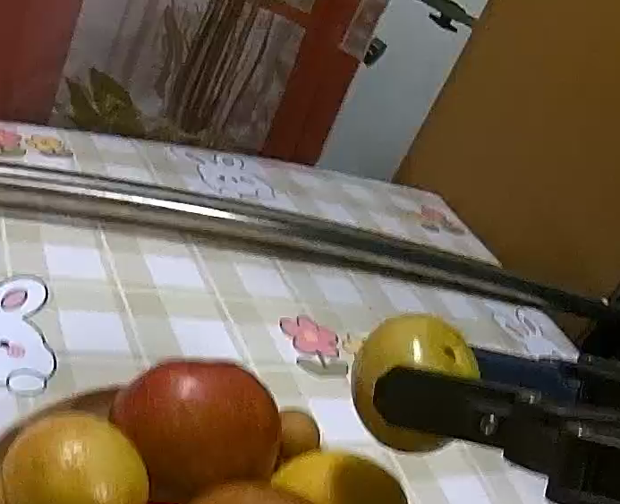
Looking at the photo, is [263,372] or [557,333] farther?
[557,333]

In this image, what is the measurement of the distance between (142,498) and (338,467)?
8.0 cm

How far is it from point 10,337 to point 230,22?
531 millimetres

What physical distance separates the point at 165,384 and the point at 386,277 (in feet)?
1.01

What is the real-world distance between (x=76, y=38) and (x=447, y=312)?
1.476 feet

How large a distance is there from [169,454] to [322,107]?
69.3cm

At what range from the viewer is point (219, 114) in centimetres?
78.3

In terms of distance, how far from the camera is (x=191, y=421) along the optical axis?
211 mm

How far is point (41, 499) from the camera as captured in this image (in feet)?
0.52

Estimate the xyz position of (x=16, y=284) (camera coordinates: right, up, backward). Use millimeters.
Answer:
(-146, -13, -312)

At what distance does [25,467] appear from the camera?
0.16m

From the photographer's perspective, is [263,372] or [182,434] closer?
[182,434]

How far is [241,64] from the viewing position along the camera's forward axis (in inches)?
29.84

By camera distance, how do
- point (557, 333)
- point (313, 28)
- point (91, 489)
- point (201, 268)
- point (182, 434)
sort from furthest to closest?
point (313, 28)
point (557, 333)
point (201, 268)
point (182, 434)
point (91, 489)

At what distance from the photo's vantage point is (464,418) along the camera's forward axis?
0.15 m

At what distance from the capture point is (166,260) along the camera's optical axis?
0.39m

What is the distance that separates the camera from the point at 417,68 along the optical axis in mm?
1109

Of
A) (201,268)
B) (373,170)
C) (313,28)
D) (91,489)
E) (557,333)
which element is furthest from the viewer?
(373,170)

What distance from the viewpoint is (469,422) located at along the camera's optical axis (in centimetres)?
15.2

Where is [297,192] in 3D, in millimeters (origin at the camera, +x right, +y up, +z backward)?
(-10, 50, -571)

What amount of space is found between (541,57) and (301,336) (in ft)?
1.56

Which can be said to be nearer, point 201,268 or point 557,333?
point 201,268

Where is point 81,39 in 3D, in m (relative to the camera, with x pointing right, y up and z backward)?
(-0.222, 0.228, -0.643)
